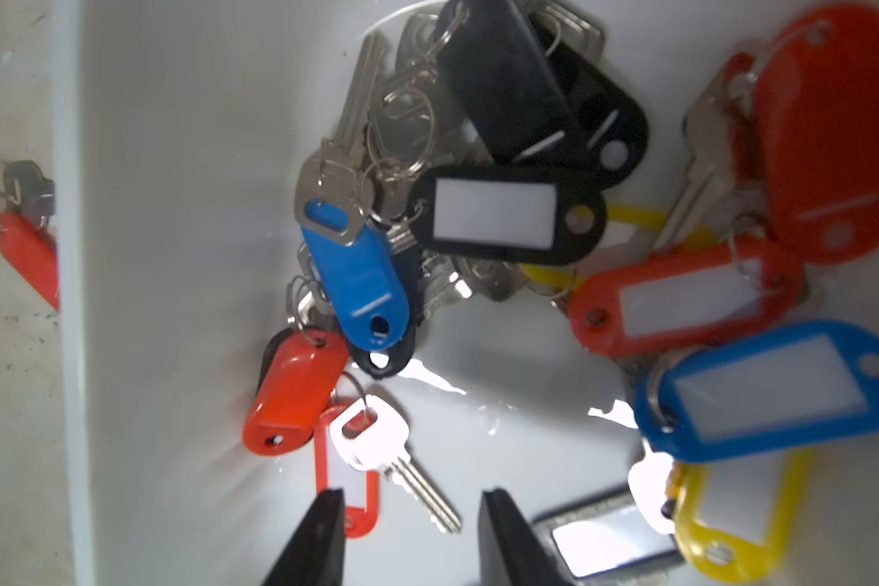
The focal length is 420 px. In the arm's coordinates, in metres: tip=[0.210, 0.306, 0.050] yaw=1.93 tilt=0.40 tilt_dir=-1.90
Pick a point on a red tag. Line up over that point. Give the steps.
Red tag: pixel (336, 474)
Spot straight below the gripper: (433, 422)
Gap right in the image ≈ -0.033 m
Gap up in the image ≈ -0.024 m
Image right, in the arm's axes = (cos(yaw), sin(yaw)) = (cos(1.93), sin(1.93)) = (-0.352, 0.936)
Image up, in the arm's axes = (-sin(yaw), cos(yaw)) = (-0.936, -0.352)
Move = gap right × image right + gap up × image up = -0.033 × (-0.352, 0.936) + (-0.024) × (-0.936, -0.352) = (0.034, -0.022) m
Target = tip + move = (0.210, 0.306) + (0.034, -0.022) = (0.244, 0.284) m
Length of the move = √(0.034² + (-0.022)²) = 0.040 m
Already lined up (within 0.02 m)? 0.040 ≥ 0.02, so no
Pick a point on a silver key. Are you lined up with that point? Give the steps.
Silver key: pixel (374, 450)
Spot straight below the gripper: (433, 422)
Gap right in the image ≈ -0.019 m
Gap up in the image ≈ -0.012 m
Image right, in the arm's axes = (cos(yaw), sin(yaw)) = (cos(1.93), sin(1.93)) = (-0.352, 0.936)
Image up, in the arm's axes = (-sin(yaw), cos(yaw)) = (-0.936, -0.352)
Move = gap right × image right + gap up × image up = -0.019 × (-0.352, 0.936) + (-0.012) × (-0.936, -0.352) = (0.018, -0.014) m
Target = tip + move = (0.210, 0.306) + (0.018, -0.014) = (0.228, 0.292) m
Length of the move = √(0.018² + (-0.014)²) = 0.023 m
Lined up (within 0.02 m)? 0.023 ≥ 0.02, so no
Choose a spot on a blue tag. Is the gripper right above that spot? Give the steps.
Blue tag: pixel (365, 292)
Spot straight below the gripper: (433, 422)
Gap right in the image ≈ -0.019 m
Gap up in the image ≈ 0.041 m
Image right, in the arm's axes = (cos(yaw), sin(yaw)) = (cos(1.93), sin(1.93)) = (-0.352, 0.936)
Image up, in the arm's axes = (-sin(yaw), cos(yaw)) = (-0.936, -0.352)
Move = gap right × image right + gap up × image up = -0.019 × (-0.352, 0.936) + 0.041 × (-0.936, -0.352) = (-0.032, -0.032) m
Target = tip + move = (0.210, 0.306) + (-0.032, -0.032) = (0.178, 0.274) m
Length of the move = √((-0.032)² + (-0.032)²) = 0.045 m
Lined up (within 0.02 m)? 0.045 ≥ 0.02, so no
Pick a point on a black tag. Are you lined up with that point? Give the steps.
Black tag: pixel (519, 214)
Spot straight below the gripper: (433, 422)
Gap right in the image ≈ 0.021 m
Gap up in the image ≈ 0.062 m
Image right, in the arm's axes = (cos(yaw), sin(yaw)) = (cos(1.93), sin(1.93)) = (-0.352, 0.936)
Image up, in the arm's axes = (-sin(yaw), cos(yaw)) = (-0.936, -0.352)
Move = gap right × image right + gap up × image up = 0.021 × (-0.352, 0.936) + 0.062 × (-0.936, -0.352) = (-0.065, -0.002) m
Target = tip + move = (0.210, 0.306) + (-0.065, -0.002) = (0.145, 0.304) m
Length of the move = √((-0.065)² + (-0.002)²) = 0.065 m
Lined up (within 0.02 m)? 0.065 ≥ 0.02, so no
